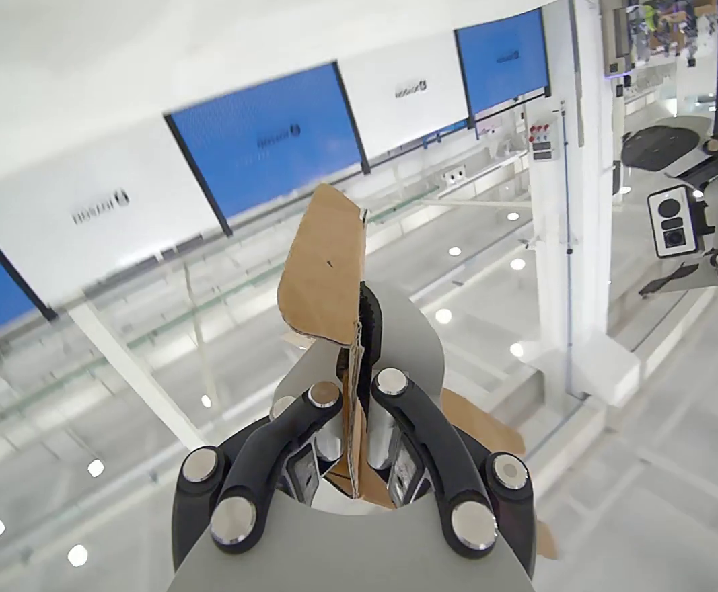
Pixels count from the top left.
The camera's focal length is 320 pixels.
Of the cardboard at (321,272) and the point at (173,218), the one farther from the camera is the point at (173,218).
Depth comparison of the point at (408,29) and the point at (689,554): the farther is the point at (689,554).
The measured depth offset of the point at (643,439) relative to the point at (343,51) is 8 ft.
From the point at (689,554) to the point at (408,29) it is 12 ft.
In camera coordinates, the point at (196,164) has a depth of 7 ft.
